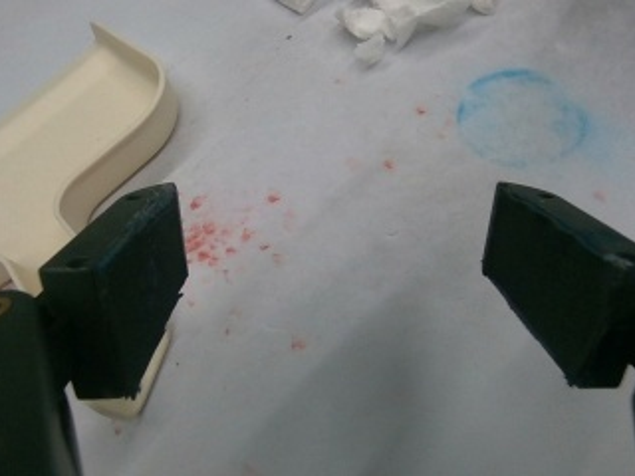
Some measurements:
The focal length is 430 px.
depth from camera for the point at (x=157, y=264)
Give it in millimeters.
That's 92 mm.
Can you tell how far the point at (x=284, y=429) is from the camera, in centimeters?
Looks like 12.4 cm.
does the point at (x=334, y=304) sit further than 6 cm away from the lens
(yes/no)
Yes
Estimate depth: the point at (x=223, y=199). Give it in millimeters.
170 mm from the camera.
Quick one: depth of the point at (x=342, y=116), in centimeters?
That's 18.1 cm.
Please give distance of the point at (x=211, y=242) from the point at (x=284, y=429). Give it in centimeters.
Estimated: 7.2 cm.
